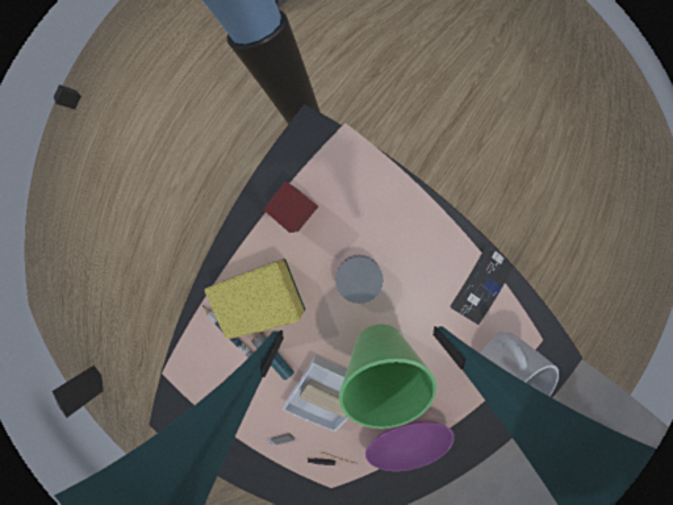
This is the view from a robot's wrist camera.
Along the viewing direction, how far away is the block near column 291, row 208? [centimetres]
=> Its depth is about 21.0 centimetres.
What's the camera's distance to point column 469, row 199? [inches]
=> Roughly 32.0 inches from the viewpoint.
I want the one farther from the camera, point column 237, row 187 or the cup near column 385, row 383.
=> I think point column 237, row 187.
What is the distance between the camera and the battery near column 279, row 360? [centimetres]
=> That's 25.5 centimetres.
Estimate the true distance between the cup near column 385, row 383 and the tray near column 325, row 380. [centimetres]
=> About 8.1 centimetres, straight-line.
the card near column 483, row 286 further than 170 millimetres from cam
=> yes
